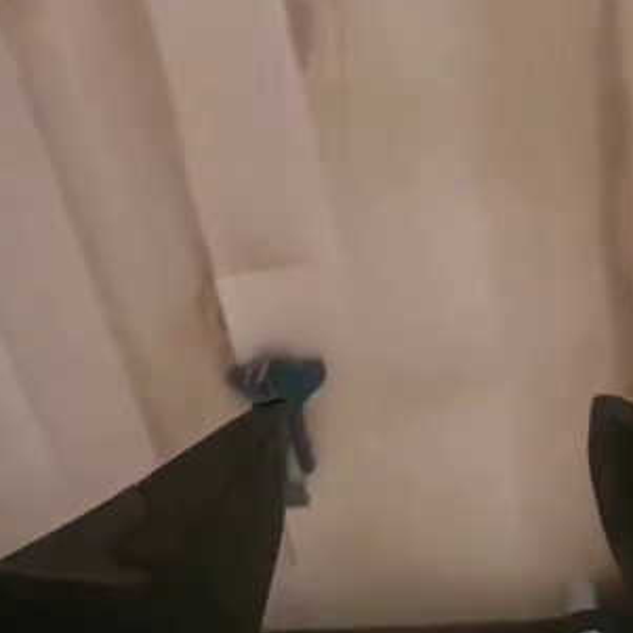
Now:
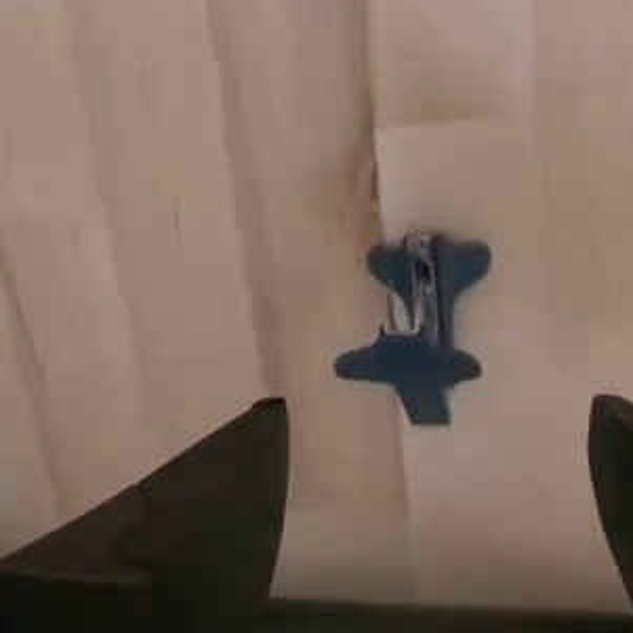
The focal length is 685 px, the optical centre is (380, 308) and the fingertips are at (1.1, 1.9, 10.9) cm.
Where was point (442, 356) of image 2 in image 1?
[296, 453]
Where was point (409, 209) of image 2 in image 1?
[254, 335]
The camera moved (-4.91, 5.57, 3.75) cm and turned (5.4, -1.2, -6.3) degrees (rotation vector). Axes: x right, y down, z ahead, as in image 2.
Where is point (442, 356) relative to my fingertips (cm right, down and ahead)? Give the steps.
Match in image 1: (296, 453)
Lens distortion: small
Corrected for the turn = (296, 453) rotated by (-5.4, 1.2, 6.3) degrees = (289, 512)
Parallax in y = 512 - 356 = 156 px
Pixels from centre = 512 - 308 = 204 px
Depth = (focal length × move down - pixels from centre × move ahead) / parallax = (685 × 5.57 - 204 × 3.75) / 156 = (3815.45 - 765) / 156 = 3050.45 / 156 = 19.6 cm
Right of the camera = (x - centre x) × depth / focal length = (442 - 380) × 19.6 / 685 = 1.8 cm
Down from the camera = (y - centre y) × depth / focal length = (356 - 308) × 19.6 / 685 = 1.4 cm
Offset = (right, down, depth) - fingertips = (1.8, 1.4, 19.6) - (1.1, 1.9, 10.9) = (0.7, -0.5, 8.7) cm
Between the fingers? no
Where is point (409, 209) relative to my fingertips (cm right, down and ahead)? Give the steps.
Match in image 1: (254, 335)
Lens distortion: small
Corrected for the turn = (254, 335) rotated by (-5.4, 1.2, 6.3) degrees = (262, 386)
Parallax in y = 386 - 209 = 177 px
Pixels from centre = 386 - 308 = 78 px
Depth = (focal length × move down - pixels from centre × move ahead) / parallax = (685 × 5.57 - 78 × 3.75) / 177 = (3815.45 - 292.5) / 177 = 3522.95 / 177 = 19.9 cm
Right of the camera = (x - centre x) × depth / focal length = (409 - 380) × 19.9 / 685 = 0.8 cm
Down from the camera = (y - centre y) × depth / focal length = (209 - 308) × 19.9 / 685 = -2.9 cm
Offset = (right, down, depth) - fingertips = (0.8, -2.9, 19.9) - (1.1, 1.9, 10.9) = (-0.3, -4.8, 9.0) cm
Between the fingers? no
